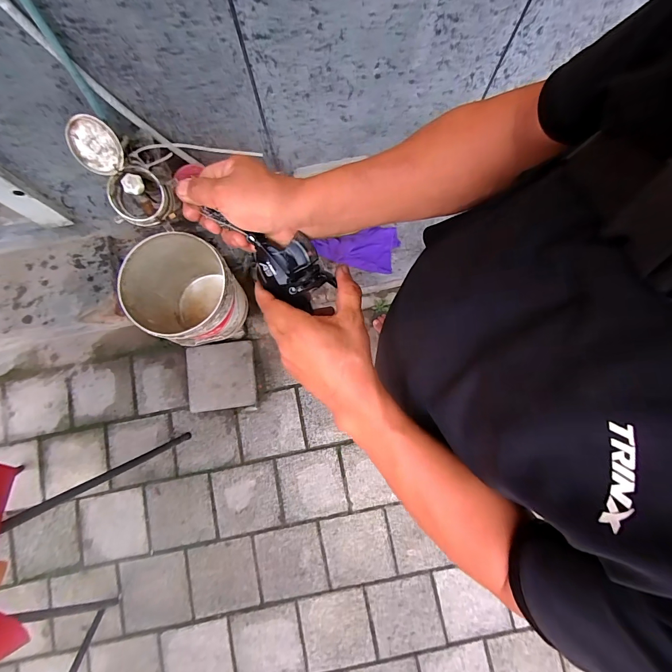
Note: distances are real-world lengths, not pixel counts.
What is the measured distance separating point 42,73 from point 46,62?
0.033 metres

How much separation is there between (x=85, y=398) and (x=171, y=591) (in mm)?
759

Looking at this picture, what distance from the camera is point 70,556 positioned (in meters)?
1.219

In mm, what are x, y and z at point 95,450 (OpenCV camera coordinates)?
(-893, 426, 1300)

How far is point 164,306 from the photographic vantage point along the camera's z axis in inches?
47.49

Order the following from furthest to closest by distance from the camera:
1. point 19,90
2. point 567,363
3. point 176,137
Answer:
point 176,137 > point 19,90 > point 567,363

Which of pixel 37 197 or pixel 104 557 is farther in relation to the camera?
pixel 104 557

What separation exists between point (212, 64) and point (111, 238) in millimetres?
807

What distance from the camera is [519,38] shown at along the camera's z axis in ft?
2.661

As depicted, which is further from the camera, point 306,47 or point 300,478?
point 300,478

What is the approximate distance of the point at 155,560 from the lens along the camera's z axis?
123.2cm

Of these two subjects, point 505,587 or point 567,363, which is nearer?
point 567,363

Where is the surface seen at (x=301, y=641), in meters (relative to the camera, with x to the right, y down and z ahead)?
(-0.119, 1.044, 1.194)

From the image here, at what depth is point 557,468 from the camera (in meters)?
0.193

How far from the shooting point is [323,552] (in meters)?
1.247

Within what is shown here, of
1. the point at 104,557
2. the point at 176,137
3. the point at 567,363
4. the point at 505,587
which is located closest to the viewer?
the point at 567,363

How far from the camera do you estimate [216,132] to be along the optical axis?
918 mm

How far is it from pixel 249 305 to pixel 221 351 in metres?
0.198

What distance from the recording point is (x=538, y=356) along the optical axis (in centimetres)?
20.7

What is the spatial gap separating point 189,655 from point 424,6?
1.915 meters

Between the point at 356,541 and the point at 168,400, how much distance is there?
2.866 ft

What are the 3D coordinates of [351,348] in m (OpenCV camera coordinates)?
(0.016, 0.013, 0.348)

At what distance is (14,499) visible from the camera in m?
1.217
